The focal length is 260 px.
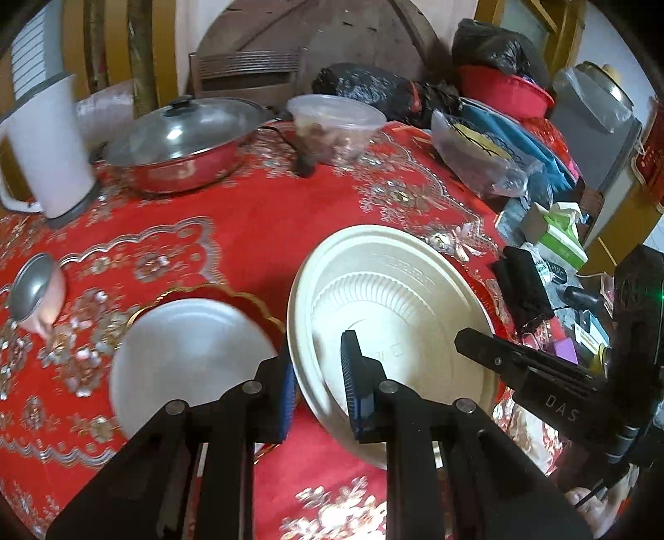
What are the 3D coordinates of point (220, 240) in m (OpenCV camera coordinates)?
(-0.116, -0.038, 0.284)

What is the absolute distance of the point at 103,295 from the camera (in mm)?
216

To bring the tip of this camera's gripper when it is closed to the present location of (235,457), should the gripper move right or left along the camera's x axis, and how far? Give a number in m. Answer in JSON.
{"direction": "left", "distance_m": 0.019}

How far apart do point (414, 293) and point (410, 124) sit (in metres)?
0.767

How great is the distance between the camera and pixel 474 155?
0.385 meters

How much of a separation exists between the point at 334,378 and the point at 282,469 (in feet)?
0.336

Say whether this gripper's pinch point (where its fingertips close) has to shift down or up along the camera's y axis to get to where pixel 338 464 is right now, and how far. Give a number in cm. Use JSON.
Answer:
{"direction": "down", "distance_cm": 12.1}

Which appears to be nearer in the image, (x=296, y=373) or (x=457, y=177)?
(x=296, y=373)

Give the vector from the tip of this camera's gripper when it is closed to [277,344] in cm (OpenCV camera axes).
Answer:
(-3.3, 2.3, 6.7)

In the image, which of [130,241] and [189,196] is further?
[189,196]

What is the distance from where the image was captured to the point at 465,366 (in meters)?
0.147

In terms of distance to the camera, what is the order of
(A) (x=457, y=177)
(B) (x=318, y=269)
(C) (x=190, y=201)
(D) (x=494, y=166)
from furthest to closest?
(A) (x=457, y=177) → (D) (x=494, y=166) → (C) (x=190, y=201) → (B) (x=318, y=269)

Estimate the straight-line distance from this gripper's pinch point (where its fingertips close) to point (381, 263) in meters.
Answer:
0.071

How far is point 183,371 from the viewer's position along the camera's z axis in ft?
0.559

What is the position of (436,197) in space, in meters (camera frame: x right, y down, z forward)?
(0.207, -0.133, 0.405)

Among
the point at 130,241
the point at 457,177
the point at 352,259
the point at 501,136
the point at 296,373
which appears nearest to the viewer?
the point at 296,373

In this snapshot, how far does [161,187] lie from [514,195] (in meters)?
0.541

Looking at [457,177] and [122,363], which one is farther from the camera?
[457,177]

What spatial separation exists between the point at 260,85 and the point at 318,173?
615 millimetres

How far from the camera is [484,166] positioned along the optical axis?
1.226 ft

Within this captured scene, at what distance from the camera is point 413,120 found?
705mm

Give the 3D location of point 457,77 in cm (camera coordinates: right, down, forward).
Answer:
(61.6, -86.9, 76.8)

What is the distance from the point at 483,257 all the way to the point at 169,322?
0.405 m

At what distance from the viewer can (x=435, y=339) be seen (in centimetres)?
16.8

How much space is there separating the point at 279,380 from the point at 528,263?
410 millimetres

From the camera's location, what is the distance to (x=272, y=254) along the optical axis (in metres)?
0.282

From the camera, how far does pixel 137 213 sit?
0.296 m
